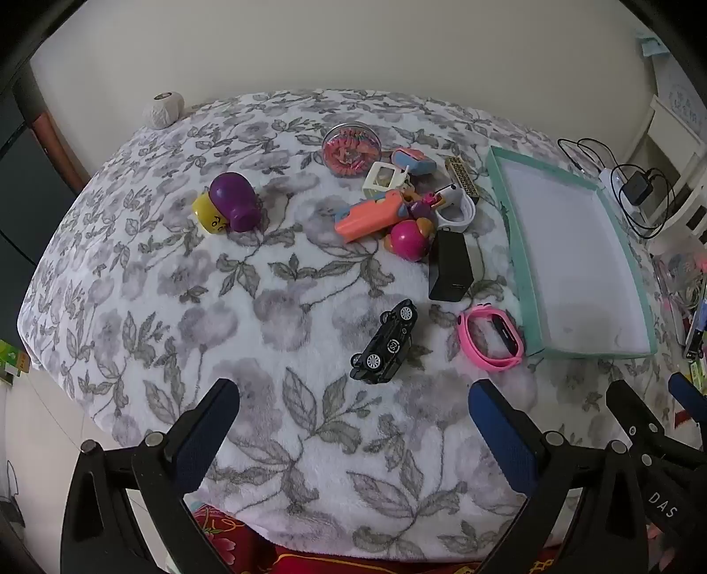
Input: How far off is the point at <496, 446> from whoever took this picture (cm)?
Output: About 7.9 cm.
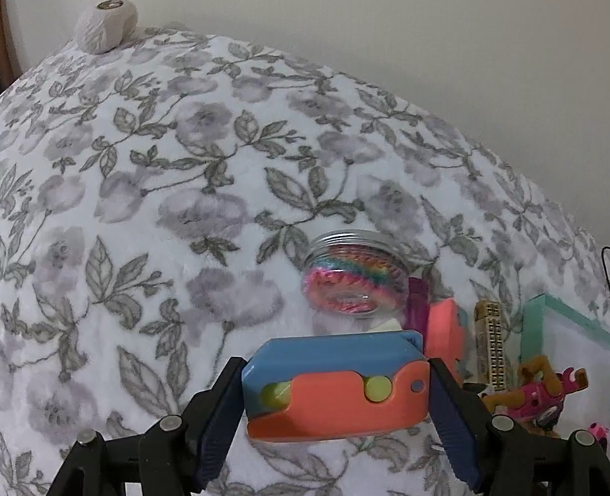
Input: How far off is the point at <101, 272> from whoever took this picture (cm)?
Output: About 20.5 cm.
